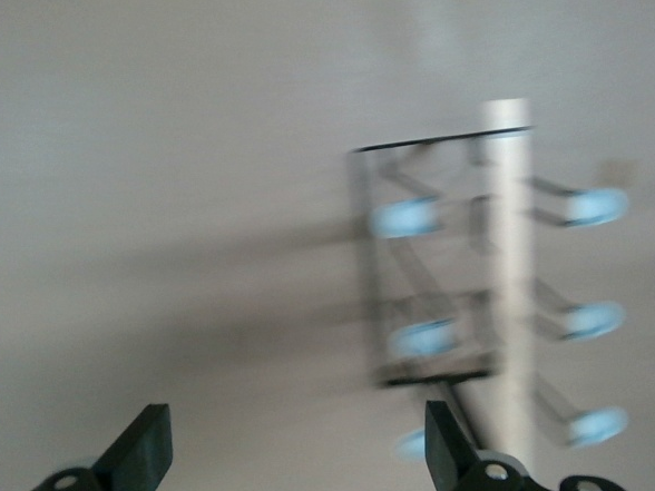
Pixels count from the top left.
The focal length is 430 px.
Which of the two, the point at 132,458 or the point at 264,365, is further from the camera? the point at 264,365
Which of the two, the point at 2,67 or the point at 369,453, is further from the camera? the point at 369,453
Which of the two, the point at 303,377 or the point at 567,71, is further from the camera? the point at 303,377
